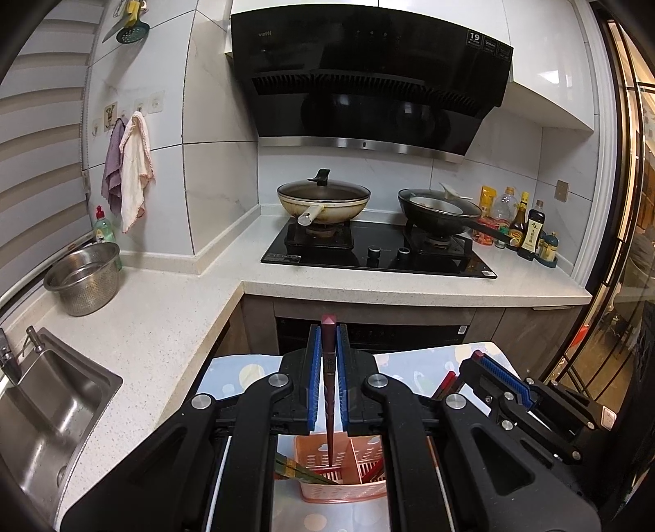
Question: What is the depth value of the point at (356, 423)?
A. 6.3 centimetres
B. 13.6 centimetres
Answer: A

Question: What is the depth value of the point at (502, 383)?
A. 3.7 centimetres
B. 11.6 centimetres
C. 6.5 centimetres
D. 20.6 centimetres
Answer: B

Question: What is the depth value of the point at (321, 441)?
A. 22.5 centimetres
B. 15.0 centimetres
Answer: A

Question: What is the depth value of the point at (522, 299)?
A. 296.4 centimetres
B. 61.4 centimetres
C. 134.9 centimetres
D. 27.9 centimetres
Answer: B

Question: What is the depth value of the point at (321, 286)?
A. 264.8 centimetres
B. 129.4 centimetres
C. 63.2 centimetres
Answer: C

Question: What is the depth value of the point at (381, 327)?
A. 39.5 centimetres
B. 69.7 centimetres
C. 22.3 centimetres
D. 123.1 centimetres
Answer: B

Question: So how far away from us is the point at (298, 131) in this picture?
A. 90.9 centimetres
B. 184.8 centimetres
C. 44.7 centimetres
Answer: A

